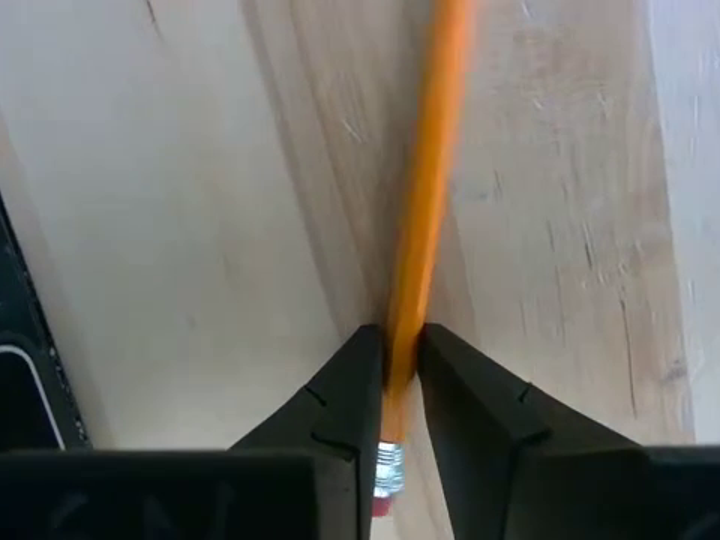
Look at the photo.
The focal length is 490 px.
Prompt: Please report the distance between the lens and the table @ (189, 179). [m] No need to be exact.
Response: About 0.08 m.

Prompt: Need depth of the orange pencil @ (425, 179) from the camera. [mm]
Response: Around 81 mm.

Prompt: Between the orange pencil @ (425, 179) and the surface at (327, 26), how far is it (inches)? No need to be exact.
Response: It comes to 1 in.

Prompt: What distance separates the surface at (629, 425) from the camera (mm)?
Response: I'd say 94 mm.

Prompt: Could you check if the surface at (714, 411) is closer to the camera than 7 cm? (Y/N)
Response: N

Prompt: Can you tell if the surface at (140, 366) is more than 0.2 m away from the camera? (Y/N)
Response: N

